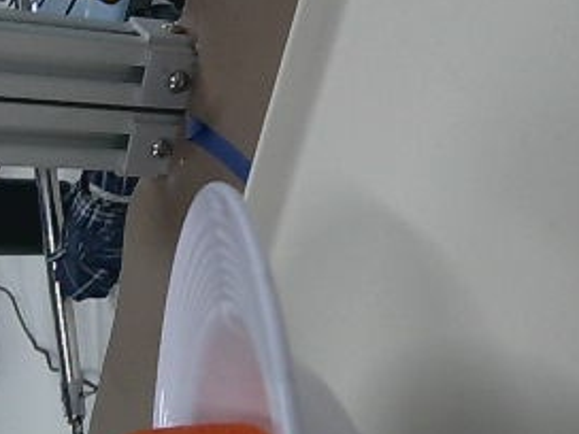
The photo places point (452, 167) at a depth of 29 centimeters.
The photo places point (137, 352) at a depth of 49 centimeters.
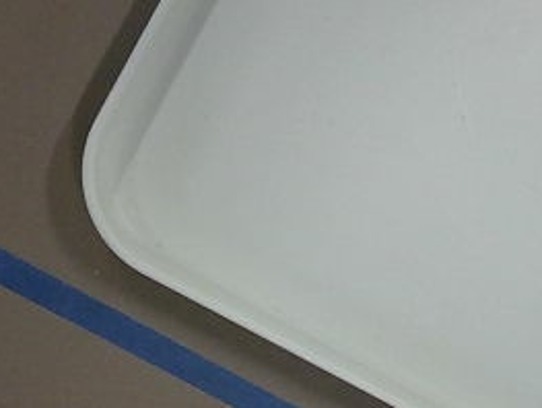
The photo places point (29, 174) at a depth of 30 centimeters.
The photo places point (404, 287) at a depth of 33 centimeters.
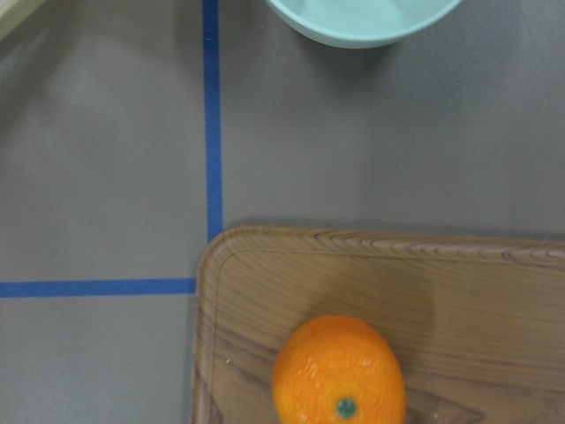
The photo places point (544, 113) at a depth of 26 centimeters.
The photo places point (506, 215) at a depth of 26 centimeters.
